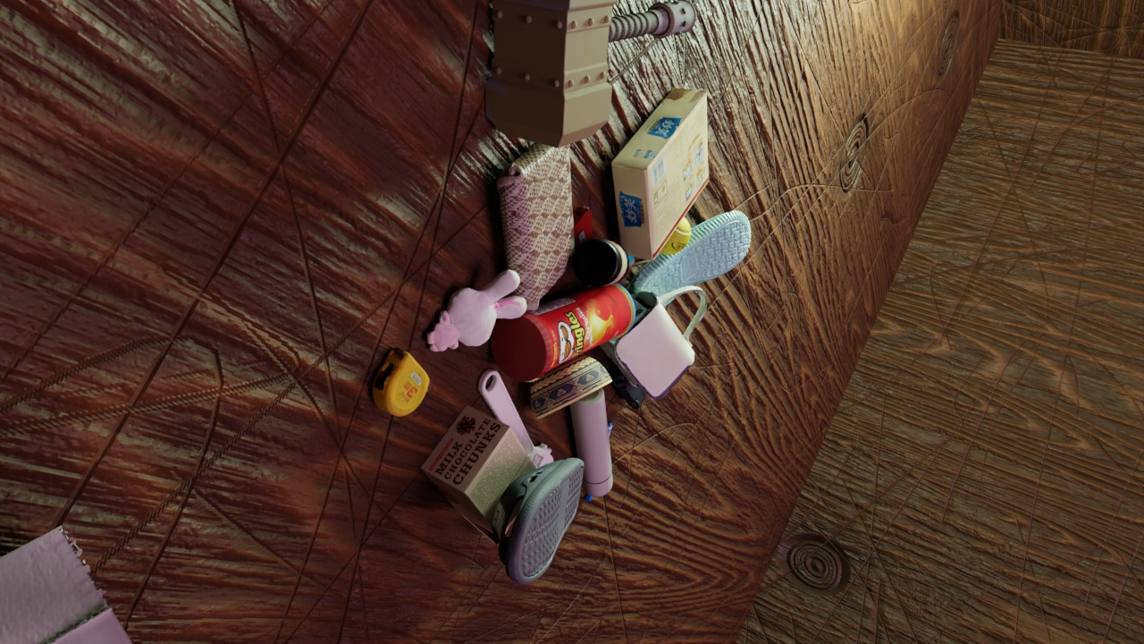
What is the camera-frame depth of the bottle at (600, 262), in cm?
108.8
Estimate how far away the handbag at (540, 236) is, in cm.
95.7
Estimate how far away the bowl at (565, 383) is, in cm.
109.9
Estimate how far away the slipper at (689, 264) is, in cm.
132.1
